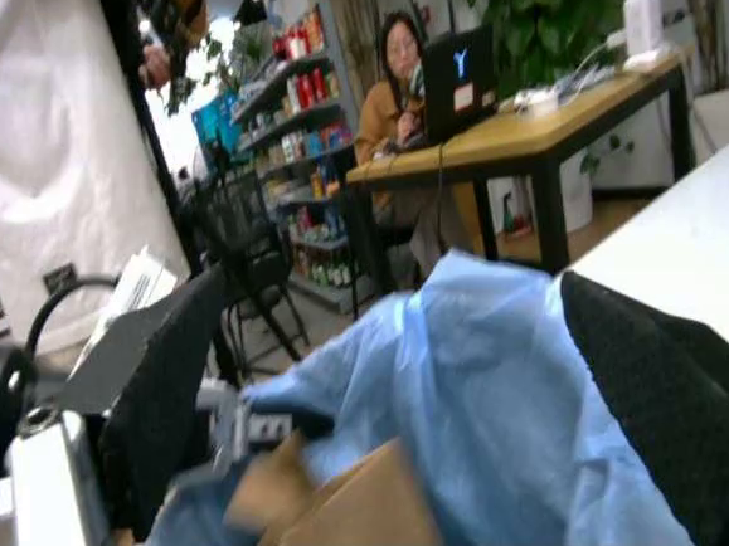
Prompt: Is the trash bin at pixel 504,388 more than 110 mm from where the picture was taken? Return a boolean.
Response: true

Prompt: Estimate the true distance between the light wooden desk at pixel 542,131 and the trash bin at pixel 504,388. Tell me briefly.
Response: Estimated: 939 mm.

Prompt: Camera distance of the dark laptop at pixel 461,78? Tell me briefly.
Response: Depth: 1504 mm.

Prompt: The light wooden desk at pixel 542,131: less than 480 mm from camera? Return a boolean.
Response: false

Prompt: Estimate how far from the lens pixel 333,185 is. Tell me briefly.
Response: Close to 2597 mm.

Prompt: Order pixel 727,222 and pixel 262,140 by distance to the camera: which is closest? Tell me briefly.
Response: Pixel 727,222 is closer to the camera.

